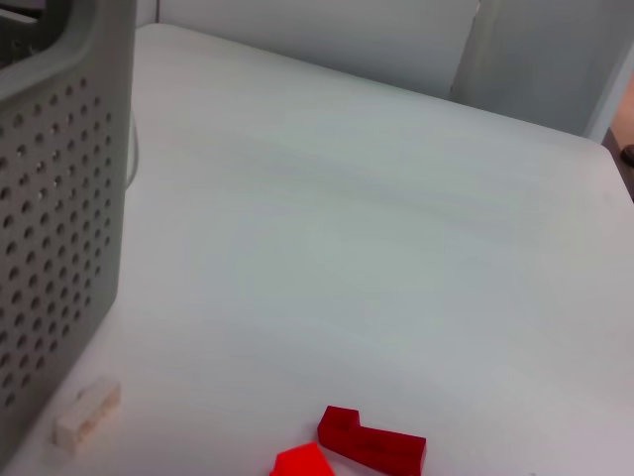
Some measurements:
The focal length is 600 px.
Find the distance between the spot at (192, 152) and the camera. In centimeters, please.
50.9 cm from the camera.

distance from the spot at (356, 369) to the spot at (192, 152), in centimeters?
26.2 cm or so.

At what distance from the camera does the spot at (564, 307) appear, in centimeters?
Its depth is about 42.1 cm.

